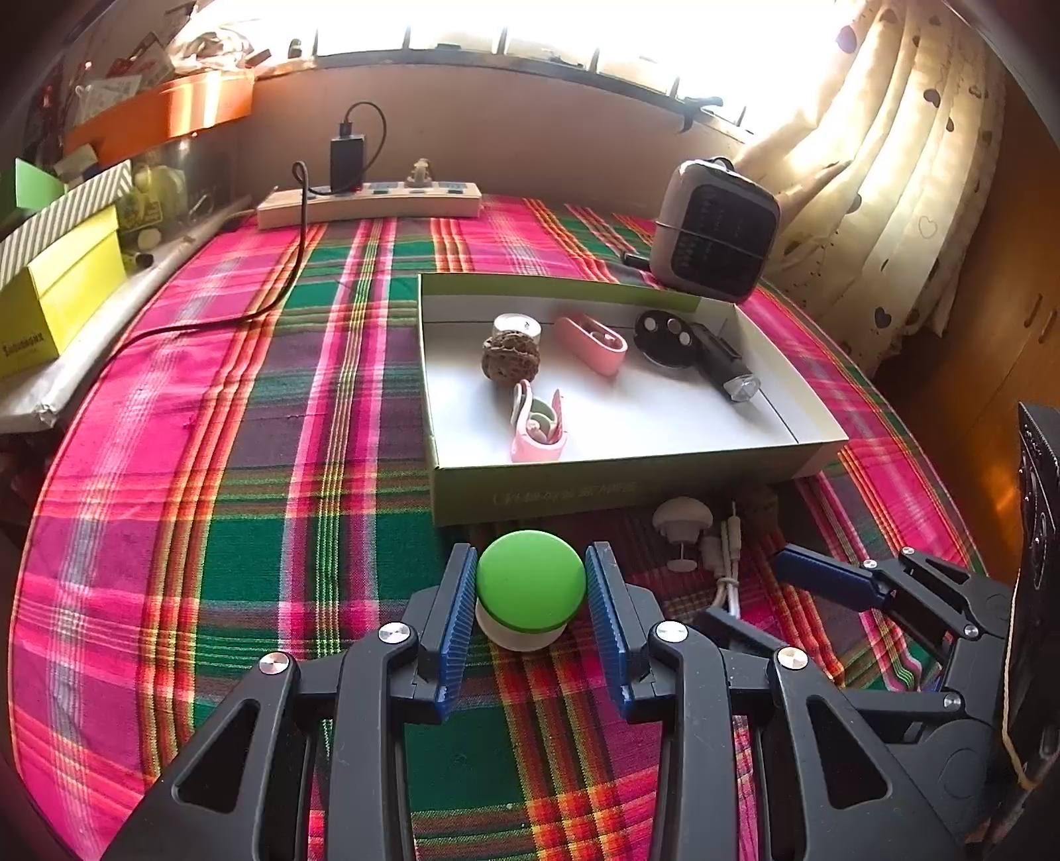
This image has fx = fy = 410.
In terms of actual size, which is smaller: the pink clip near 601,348 or the shallow green-sided box near 649,434? The pink clip
Toward the shallow green-sided box near 649,434: must the plaid cloth near 233,501 shift left or right in the frame? Right
Versus the walnut, is the round green-lidded jar closer or farther in camera depth? Closer
Given the plaid cloth near 233,501, is the pink clip left or right of it in the image? Right
In the robot's view, is the walnut narrower than 0.01 m? Write 1 for yes and 0 for no. 0
Suppose the shallow green-sided box near 649,434 doesn't move. Would the plaid cloth near 233,501 have to travel farther from the camera or closer to the camera to reach it? Farther
